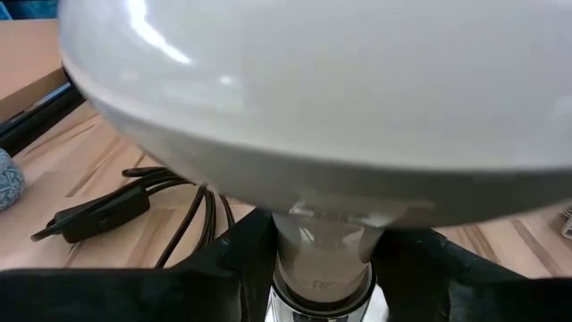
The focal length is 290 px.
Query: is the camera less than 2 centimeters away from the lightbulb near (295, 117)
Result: no
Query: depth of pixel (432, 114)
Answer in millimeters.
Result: 42 millimeters
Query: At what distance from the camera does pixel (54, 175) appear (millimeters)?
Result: 277 millimeters
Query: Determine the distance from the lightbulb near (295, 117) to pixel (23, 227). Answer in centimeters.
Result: 28.9 centimeters
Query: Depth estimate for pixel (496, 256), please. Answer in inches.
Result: 8.0 inches
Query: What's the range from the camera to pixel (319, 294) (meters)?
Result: 0.094 meters
